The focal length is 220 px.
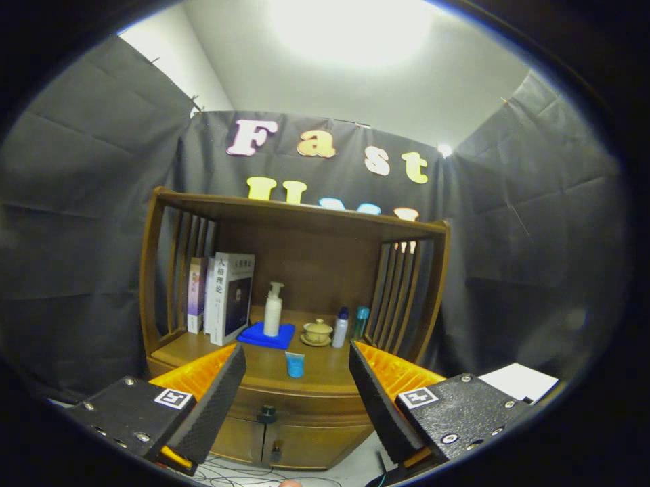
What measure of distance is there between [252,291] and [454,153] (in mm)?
1575

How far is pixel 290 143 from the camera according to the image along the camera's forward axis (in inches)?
47.13

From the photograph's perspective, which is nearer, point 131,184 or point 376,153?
point 131,184

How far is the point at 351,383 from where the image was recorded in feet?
1.213

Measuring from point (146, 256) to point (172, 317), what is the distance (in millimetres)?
208

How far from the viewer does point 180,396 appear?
54 mm

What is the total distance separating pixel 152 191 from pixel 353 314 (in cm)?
115.6

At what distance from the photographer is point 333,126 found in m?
1.261

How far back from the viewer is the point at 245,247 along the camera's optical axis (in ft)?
2.198

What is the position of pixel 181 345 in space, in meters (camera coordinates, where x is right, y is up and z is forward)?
(-0.335, -0.280, 0.393)

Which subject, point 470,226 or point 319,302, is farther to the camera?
point 470,226

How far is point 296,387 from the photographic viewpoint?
33.9cm

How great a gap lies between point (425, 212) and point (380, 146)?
554 mm

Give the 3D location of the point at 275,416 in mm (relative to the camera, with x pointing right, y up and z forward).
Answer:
(-87, -411, 313)

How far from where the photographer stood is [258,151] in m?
1.161

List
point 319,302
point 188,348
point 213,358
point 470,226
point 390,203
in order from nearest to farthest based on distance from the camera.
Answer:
point 213,358, point 188,348, point 319,302, point 470,226, point 390,203

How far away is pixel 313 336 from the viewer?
0.543 m

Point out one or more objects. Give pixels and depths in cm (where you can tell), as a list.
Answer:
- lidded tea cup (317, 332): 54.0 cm
- wooden cabinet (290, 433)
- small blue tube (294, 364): 39.1 cm
- countertop (263, 368): 39.3 cm
- white pump bottle (273, 310): 56.0 cm
- small dark knob (267, 411): 30.9 cm
